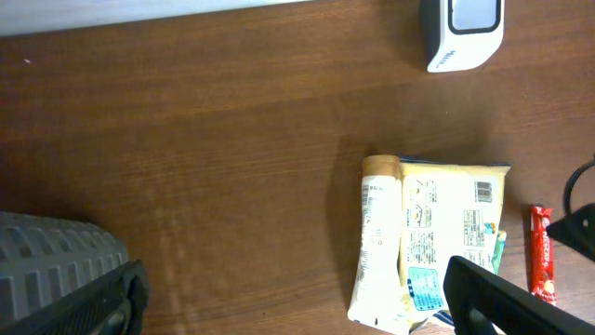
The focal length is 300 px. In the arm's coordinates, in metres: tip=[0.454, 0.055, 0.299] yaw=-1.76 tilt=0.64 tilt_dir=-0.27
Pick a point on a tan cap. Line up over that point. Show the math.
Tan cap: at (383, 164)
Going straight down, the gripper lands at: (282, 234)
Offset right in the picture ≈ 0.121 m
Offset up in the picture ≈ 0.087 m
Picture right, in the arm's axes = (cos(yaw), sin(yaw)) = (cos(-1.76), sin(-1.76)) = (-0.188, -0.982)
Picture up, in the arm's axes = (-sin(yaw), cos(yaw)) = (0.982, -0.188)
Move = offset right × picture right + offset up × picture up = 0.121 × (-0.188, -0.982) + 0.087 × (0.982, -0.188) = (0.063, -0.135) m
New position = tip + move = (0.454, 0.055) + (0.063, -0.135) = (0.517, -0.080) m
Distance to move = √(0.063² + (-0.135)²) = 0.149 m
Lined up already (within 0.02 m)? 0.149 ≥ 0.02, so no
